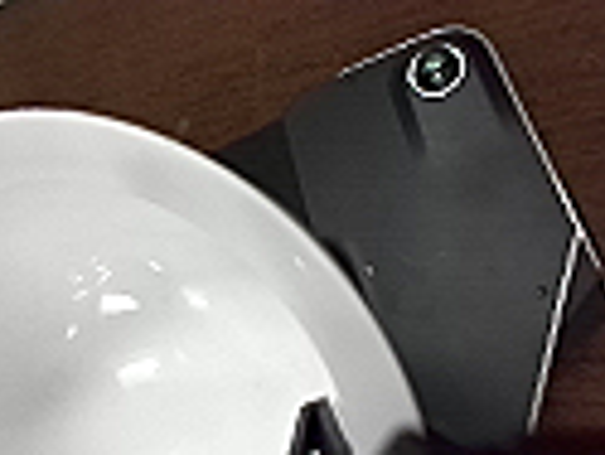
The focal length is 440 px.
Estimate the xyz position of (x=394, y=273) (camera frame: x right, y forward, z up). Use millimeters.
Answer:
(88, 423, -44)

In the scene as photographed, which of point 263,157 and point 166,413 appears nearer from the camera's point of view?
point 166,413

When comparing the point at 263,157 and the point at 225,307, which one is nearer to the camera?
the point at 225,307

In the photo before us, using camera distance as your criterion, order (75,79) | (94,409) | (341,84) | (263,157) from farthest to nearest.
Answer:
(75,79), (263,157), (341,84), (94,409)

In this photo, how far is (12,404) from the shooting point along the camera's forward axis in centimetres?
14.4

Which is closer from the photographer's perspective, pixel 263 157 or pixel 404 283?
pixel 404 283

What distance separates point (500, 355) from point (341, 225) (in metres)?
0.19

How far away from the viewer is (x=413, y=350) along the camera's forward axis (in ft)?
1.30

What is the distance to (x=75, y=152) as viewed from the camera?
126 mm

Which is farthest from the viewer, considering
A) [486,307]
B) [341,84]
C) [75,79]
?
[75,79]

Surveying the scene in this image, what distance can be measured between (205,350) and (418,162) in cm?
34.0

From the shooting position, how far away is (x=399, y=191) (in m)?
0.44

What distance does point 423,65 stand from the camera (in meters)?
0.44

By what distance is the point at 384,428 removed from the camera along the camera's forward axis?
123 mm

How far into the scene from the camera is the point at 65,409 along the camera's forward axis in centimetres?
14.5

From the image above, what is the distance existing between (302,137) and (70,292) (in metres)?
0.38

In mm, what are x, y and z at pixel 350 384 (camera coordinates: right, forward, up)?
(14, 131, -47)

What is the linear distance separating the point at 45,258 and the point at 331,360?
0.10m

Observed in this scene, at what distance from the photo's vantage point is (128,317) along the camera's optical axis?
151 mm

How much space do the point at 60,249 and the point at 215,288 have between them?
0.06 m

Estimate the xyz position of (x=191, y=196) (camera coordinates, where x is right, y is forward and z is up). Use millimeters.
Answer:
(-33, 127, 9)

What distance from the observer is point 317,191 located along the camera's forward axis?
47.7cm

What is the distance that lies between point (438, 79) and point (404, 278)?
19.9 cm
